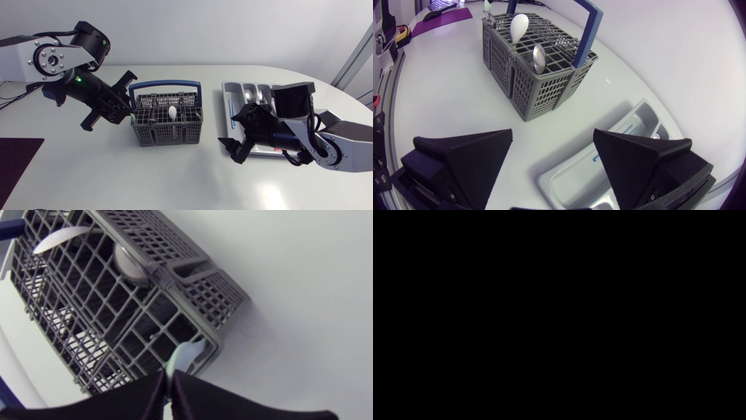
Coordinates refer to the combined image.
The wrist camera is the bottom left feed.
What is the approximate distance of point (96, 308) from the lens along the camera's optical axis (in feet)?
0.585

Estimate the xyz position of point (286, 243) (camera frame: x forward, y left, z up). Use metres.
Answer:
(0.212, -0.098, 0.069)

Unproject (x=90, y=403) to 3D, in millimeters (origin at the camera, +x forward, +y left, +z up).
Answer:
(58, 25, -24)

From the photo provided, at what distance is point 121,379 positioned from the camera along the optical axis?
0.187m

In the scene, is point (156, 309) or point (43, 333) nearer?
point (156, 309)

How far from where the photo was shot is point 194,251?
228 millimetres

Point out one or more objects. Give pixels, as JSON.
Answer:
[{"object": "pale handle", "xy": [183, 355]}]

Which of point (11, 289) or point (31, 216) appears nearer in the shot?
point (31, 216)

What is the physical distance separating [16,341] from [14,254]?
43.7 cm

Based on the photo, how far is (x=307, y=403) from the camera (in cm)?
24.4

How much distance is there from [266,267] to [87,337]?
0.590ft

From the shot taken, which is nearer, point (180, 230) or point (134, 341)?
point (134, 341)

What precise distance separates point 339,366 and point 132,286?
226 mm

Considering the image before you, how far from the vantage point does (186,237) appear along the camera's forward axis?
0.243 meters

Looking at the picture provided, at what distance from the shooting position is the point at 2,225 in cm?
16.6

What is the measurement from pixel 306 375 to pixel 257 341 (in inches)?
2.73

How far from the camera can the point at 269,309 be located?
0.780 feet

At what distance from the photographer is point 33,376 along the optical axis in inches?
20.73
